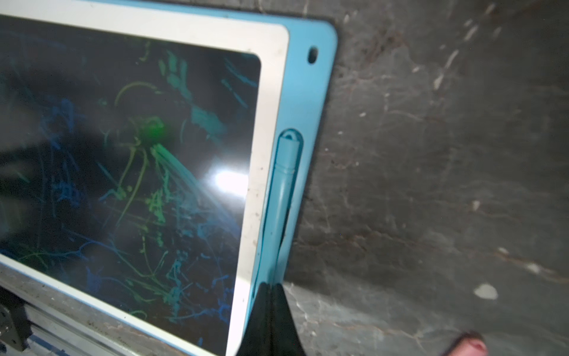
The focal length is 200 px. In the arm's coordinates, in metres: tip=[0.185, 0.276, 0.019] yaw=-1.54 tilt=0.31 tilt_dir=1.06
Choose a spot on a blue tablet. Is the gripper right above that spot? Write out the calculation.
Blue tablet: pixel (161, 105)
Going straight down, the gripper lands at: (281, 279)
Offset right in the picture: about -0.056 m
Offset up in the picture: about 0.079 m
Picture right, in the arm's axes = (cos(yaw), sin(yaw)) = (cos(-1.54), sin(-1.54)) = (0.031, -1.000)
Picture up, in the arm's axes = (-sin(yaw), cos(yaw)) = (1.000, 0.031)
Move = offset right * picture right + offset up * picture up = -0.056 * (0.031, -1.000) + 0.079 * (1.000, 0.031) = (0.077, 0.058) m
New position = tip + move = (0.185, 0.276) + (0.077, 0.058) = (0.262, 0.334) m
Distance to move = sqrt(0.077^2 + 0.058^2) = 0.096 m
Lined up (within 0.02 m)? 0.096 >= 0.02, so no
